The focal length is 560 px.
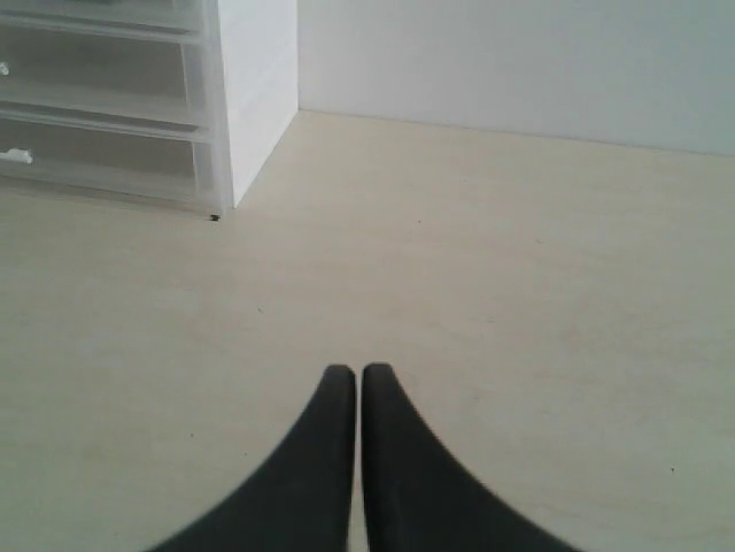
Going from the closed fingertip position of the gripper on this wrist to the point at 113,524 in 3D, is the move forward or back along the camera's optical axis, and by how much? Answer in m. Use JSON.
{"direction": "forward", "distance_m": 0.140}

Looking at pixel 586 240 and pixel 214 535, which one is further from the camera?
pixel 586 240

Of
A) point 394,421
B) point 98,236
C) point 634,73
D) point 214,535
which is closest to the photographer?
point 214,535

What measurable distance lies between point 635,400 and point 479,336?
0.323 ft

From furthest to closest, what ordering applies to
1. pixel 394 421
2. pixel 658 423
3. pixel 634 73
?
pixel 634 73 → pixel 658 423 → pixel 394 421

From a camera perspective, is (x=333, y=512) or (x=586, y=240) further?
(x=586, y=240)

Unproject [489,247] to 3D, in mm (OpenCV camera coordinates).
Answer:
(101, -4, 463)

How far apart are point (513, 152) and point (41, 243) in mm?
456

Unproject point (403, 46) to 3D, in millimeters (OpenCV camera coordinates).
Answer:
(41, -223, 613)

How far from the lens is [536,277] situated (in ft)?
1.43

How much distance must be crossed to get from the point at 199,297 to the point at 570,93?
455 millimetres

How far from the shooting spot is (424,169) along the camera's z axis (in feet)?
1.87

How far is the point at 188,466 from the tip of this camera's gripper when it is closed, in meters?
0.20

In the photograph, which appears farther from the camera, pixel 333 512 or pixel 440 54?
pixel 440 54

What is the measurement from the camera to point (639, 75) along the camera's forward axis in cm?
59.9

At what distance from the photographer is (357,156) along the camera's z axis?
58.2 centimetres

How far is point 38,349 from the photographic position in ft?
1.13

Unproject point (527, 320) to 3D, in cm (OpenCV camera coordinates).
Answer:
(11.2, 4.7, 39.3)

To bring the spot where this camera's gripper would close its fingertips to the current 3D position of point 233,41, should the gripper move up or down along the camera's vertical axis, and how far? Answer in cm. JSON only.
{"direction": "up", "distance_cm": 19.0}

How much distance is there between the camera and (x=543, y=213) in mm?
515

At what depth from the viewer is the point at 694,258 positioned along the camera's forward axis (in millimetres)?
471

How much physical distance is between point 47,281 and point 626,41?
569 mm

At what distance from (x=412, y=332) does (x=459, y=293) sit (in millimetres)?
57

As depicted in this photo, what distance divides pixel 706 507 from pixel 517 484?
9.5 cm

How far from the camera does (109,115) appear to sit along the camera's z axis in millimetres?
440

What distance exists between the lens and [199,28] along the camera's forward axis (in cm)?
39.0

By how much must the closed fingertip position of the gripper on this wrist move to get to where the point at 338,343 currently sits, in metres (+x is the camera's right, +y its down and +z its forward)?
(-0.017, 0.026, 0.242)
